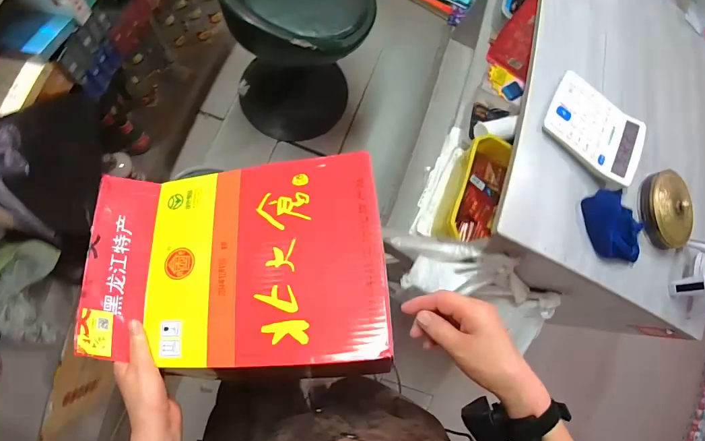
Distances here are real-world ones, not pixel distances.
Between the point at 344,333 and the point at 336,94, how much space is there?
1.193 metres

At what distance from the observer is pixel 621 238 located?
0.463 metres

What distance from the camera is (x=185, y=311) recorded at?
0.408m

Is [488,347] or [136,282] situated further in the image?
[136,282]

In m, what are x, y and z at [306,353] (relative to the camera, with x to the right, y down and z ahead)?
(-0.043, 0.127, 0.382)

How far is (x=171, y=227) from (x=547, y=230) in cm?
46.1

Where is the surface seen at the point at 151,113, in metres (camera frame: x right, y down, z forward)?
(-0.663, -0.366, 1.234)

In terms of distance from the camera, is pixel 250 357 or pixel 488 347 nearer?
pixel 488 347

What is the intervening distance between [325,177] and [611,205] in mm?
372

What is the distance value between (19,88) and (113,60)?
25.8 centimetres

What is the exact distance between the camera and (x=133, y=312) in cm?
40.7

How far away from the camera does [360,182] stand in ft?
1.502

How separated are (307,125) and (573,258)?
110.3 centimetres

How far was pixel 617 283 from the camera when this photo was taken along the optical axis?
0.498 metres

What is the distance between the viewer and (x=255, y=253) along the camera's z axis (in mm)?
431

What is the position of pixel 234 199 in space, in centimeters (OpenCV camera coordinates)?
(-13.6, -2.4, 46.5)

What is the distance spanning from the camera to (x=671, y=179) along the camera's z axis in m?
0.504

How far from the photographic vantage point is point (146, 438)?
1.081 ft

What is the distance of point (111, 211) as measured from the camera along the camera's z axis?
1.435 ft

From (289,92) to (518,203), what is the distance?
106.3 cm
